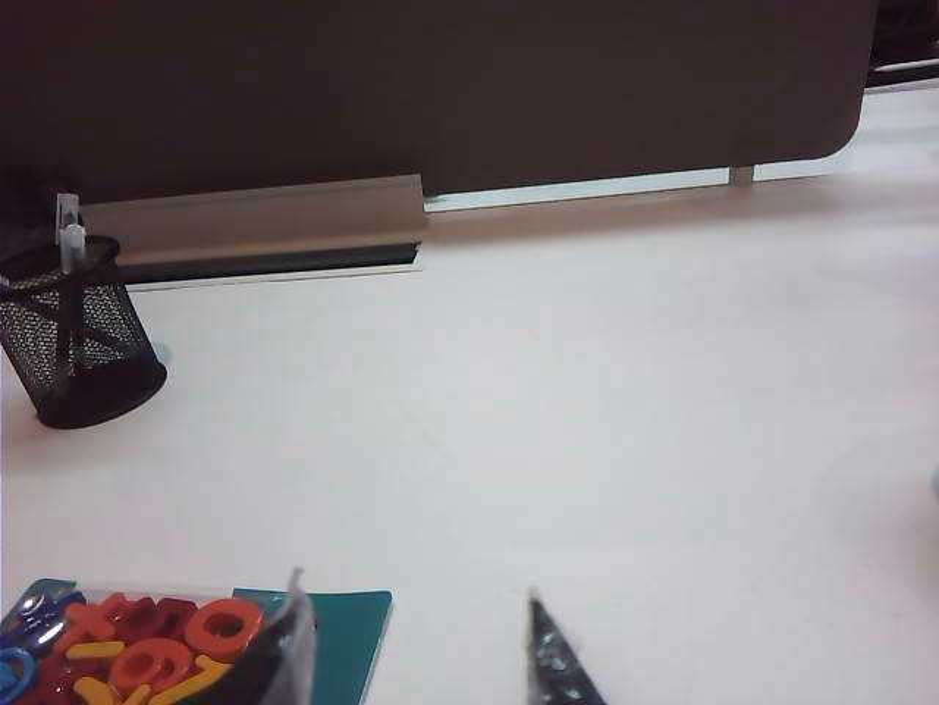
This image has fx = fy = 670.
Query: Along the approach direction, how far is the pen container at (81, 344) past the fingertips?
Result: 292 millimeters.
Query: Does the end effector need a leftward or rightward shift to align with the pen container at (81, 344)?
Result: Left.
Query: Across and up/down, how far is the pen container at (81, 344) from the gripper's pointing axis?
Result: Left by 245 millimeters; down by 134 millimeters.
